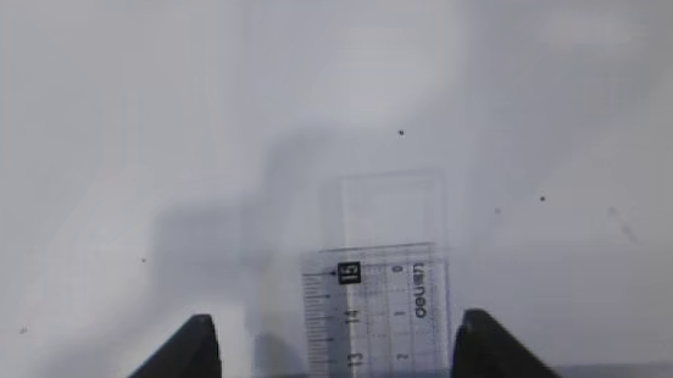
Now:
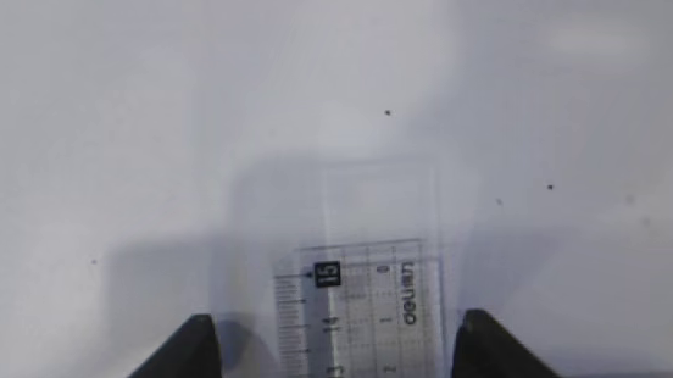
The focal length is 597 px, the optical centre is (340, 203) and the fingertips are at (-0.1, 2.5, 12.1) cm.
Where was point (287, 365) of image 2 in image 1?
[313, 351]
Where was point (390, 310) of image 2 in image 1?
[403, 304]
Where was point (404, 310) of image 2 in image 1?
[415, 305]
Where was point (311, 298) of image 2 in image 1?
[335, 293]
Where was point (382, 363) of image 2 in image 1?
[396, 351]
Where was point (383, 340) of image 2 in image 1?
[397, 331]
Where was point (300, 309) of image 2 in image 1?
[325, 302]
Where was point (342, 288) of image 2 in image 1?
[361, 285]
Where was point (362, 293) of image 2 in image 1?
[379, 289]
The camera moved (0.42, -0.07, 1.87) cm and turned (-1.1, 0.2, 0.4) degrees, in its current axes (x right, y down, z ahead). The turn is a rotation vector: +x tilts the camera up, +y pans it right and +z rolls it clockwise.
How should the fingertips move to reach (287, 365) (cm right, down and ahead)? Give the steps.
Same point in image 1: (313, 351)
Lens distortion: small
Without the rotation = (313, 351) rotated by (1.1, -0.2, -0.4) degrees = (312, 339)
Parallax in y = 339 - 365 = -26 px
Pixels from centre = 339 - 203 = 136 px
Depth = (focal length · move down - pixels from centre · move ahead) / parallax = (597 · (-0.07) - 136 · 1.87) / (-26) = (-41.79 - 254.32) / (-26) = -296.11 / (-26) = 11.4 cm
Right of the camera = (x - centre x) · depth / focal length = (287 - 340) · 11.4 / 597 = -1.0 cm
Down from the camera = (y - centre y) · depth / focal length = (365 - 203) · 11.4 / 597 = 3.1 cm
From the fingertips = (right, down, depth) - fingertips = (-1.0, 3.1, 11.4) - (-0.1, 2.5, 12.1) = (-0.9, 0.6, -0.7) cm
Between the fingers? yes
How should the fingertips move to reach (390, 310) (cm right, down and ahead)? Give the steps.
Same point in image 1: (403, 304)
Lens distortion: small
Without the rotation = (403, 304) rotated by (1.1, -0.2, -0.4) degrees = (401, 292)
Parallax in y = 292 - 310 = -18 px
Pixels from centre = 292 - 203 = 89 px
Depth = (focal length · move down - pixels from centre · move ahead) / parallax = (597 · (-0.07) - 89 · 1.87) / (-18) = (-41.79 - 166.43) / (-18) = -208.22 / (-18) = 11.6 cm
Right of the camera = (x - centre x) · depth / focal length = (390 - 340) · 11.6 / 597 = 1.0 cm
Down from the camera = (y - centre y) · depth / focal length = (310 - 203) · 11.6 / 597 = 2.1 cm
From the fingertips = (right, down, depth) - fingertips = (1.0, 2.1, 11.6) - (-0.1, 2.5, 12.1) = (1.1, -0.4, -0.5) cm
Between the fingers? yes
